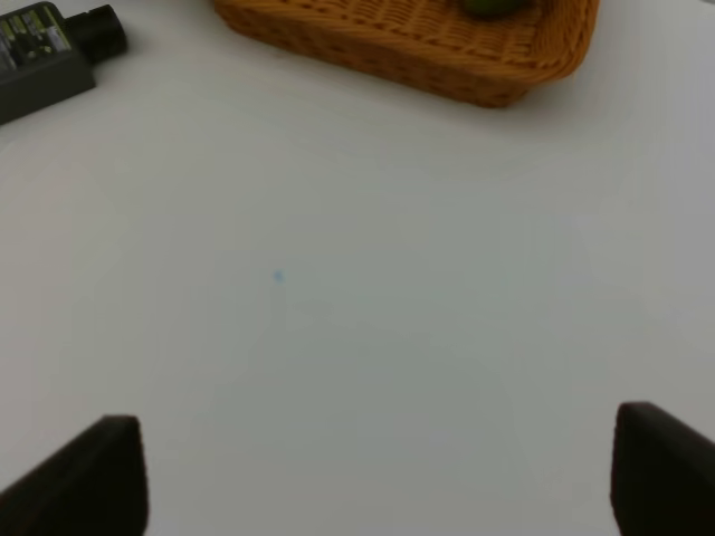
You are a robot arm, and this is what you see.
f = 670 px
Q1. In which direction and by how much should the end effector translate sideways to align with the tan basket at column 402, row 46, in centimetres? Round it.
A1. Best guess: 3 cm right.

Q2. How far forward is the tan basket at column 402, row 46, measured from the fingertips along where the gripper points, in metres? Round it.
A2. 0.37 m more.

